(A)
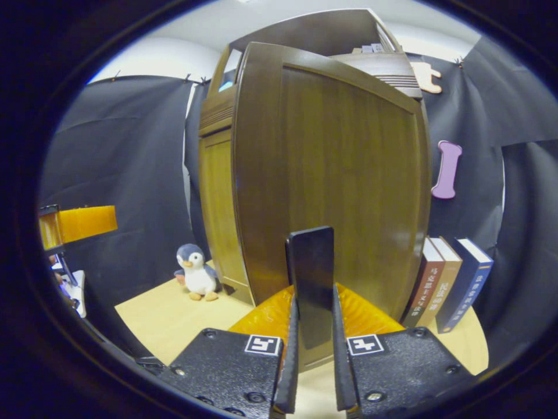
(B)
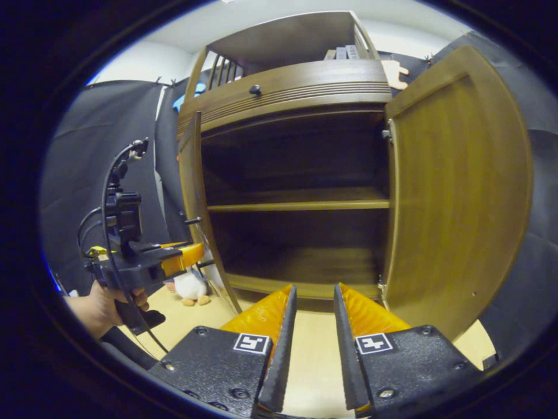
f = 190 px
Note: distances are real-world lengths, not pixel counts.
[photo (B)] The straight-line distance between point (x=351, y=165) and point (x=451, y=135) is 0.480 m.
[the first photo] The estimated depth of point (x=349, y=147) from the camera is 0.159 m.
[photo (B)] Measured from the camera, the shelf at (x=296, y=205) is 0.374 m away.
